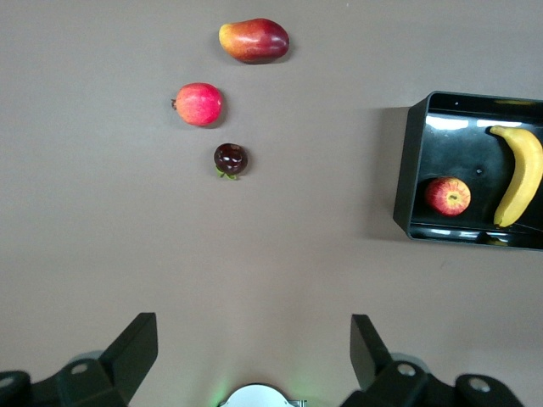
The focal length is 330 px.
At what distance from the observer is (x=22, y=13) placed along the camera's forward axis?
602 millimetres

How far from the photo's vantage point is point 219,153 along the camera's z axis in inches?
23.09

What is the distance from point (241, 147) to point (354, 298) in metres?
0.381

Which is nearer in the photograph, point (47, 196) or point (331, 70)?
point (331, 70)

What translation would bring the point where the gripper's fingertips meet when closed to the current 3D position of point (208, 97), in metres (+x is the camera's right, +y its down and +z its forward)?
(-0.102, -0.248, 0.393)

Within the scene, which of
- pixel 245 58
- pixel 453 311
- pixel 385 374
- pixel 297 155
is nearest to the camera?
pixel 385 374

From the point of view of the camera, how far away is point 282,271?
672 mm

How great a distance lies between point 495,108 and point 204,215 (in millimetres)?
570

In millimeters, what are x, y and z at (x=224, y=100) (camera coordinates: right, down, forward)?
(-94, -201, 618)

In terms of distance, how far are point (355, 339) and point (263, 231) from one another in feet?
1.711

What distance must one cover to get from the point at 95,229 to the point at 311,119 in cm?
48.7

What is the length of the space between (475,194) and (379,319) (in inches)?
12.39

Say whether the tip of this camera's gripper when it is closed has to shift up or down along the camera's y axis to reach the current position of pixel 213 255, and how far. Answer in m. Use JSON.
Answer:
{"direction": "down", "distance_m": 0.037}

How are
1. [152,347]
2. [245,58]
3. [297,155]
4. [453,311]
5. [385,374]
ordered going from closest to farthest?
[385,374] → [152,347] → [245,58] → [297,155] → [453,311]

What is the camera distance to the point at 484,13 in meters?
0.582

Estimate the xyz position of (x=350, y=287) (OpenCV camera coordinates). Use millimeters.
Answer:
(157, 164, 674)

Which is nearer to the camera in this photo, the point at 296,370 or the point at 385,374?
the point at 385,374

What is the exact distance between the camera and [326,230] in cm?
65.5

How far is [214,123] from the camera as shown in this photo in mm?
626

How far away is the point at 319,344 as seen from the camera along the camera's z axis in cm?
69.9

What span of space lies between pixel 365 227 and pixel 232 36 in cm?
42.7

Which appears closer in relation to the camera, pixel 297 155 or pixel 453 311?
pixel 297 155

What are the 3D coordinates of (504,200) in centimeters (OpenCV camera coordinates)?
(43.2, -1.2, 61.2)

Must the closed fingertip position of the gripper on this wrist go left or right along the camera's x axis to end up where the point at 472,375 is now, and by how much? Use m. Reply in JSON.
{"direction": "right", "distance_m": 0.072}

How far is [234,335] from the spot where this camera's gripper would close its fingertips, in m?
0.581

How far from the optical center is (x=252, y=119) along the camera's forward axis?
62.2 centimetres

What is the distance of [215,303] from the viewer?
2.260 feet
